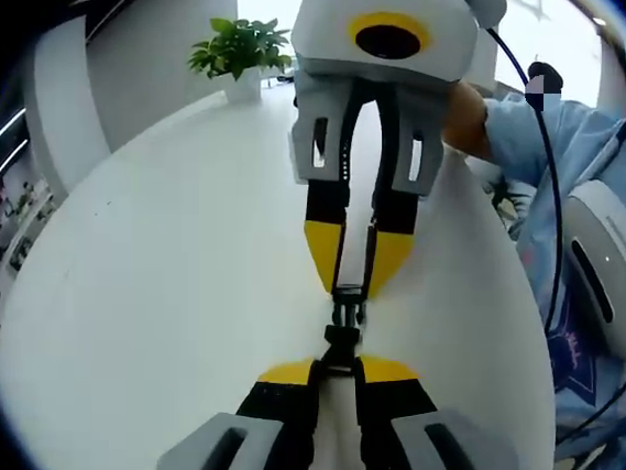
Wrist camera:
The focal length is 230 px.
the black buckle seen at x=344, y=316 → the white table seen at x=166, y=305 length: 13.9 centimetres
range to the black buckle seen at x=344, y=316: 13.2 centimetres
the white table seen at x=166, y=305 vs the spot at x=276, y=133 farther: The spot at x=276, y=133
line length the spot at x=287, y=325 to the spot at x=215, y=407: 7.2 centimetres
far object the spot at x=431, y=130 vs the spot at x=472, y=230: The spot at x=472, y=230
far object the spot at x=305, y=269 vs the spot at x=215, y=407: The spot at x=305, y=269
